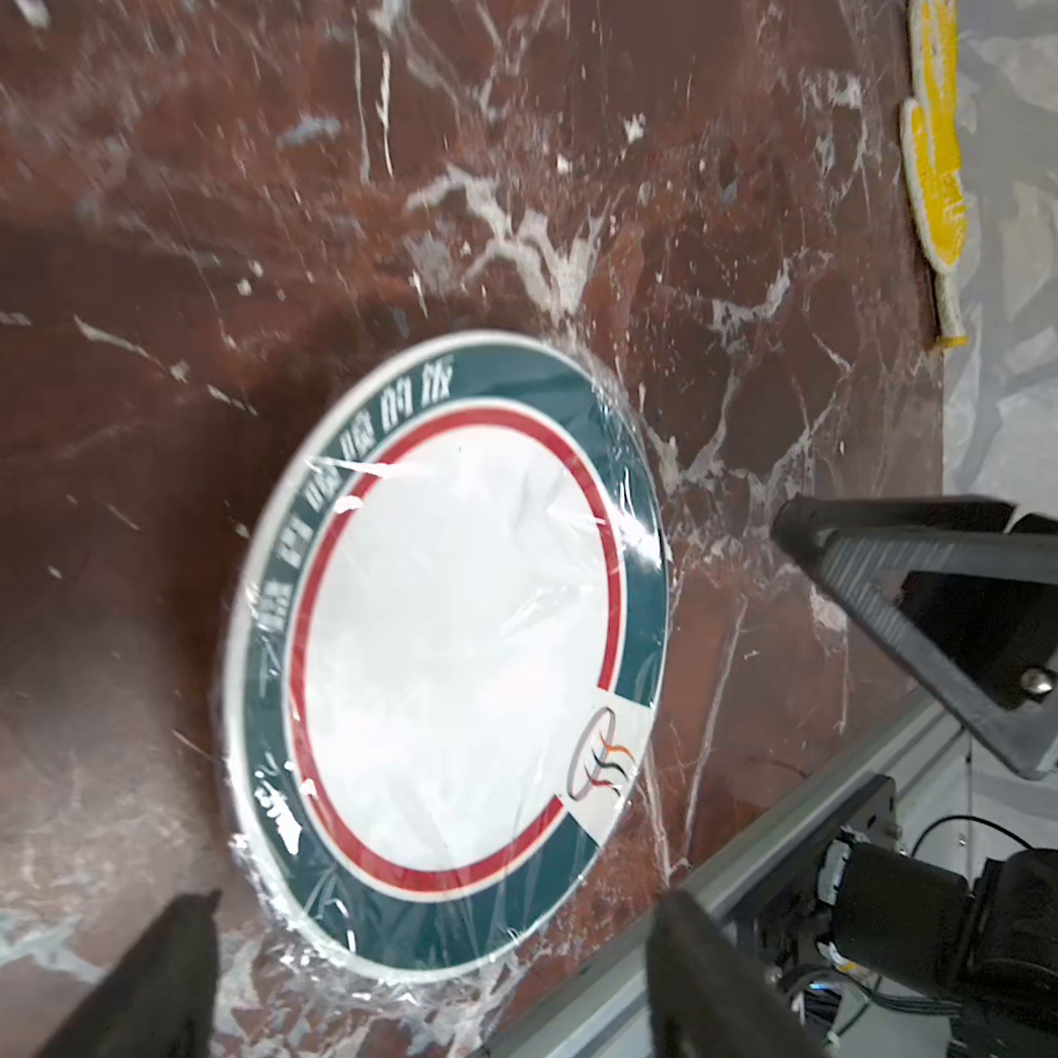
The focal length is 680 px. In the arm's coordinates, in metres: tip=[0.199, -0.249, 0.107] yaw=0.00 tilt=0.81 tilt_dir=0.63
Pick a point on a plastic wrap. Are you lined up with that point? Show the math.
Plastic wrap: at (450, 610)
Spot straight below the gripper: (175, 750)
Error right in the image ~ 0.084 m
Error up in the image ~ 0.026 m
Image right, in the arm's axes = (cos(yaw), sin(yaw)) = (cos(0.00), sin(0.00)) = (1.000, 0.000)
Image up, in the arm's axes = (-sin(yaw), cos(yaw)) = (0.000, 1.000)
Move = error right * image right + error up * image up = 0.084 * (1.000, 0.000) + 0.026 * (0.000, 1.000) = (0.084, 0.026) m
Target = tip + move = (0.199, -0.249) + (0.084, 0.026) = (0.283, -0.223) m
Distance to move = sqrt(0.084**2 + 0.026**2) = 0.088 m
Lined up (within 0.02 m)? 0.088 >= 0.02, so no
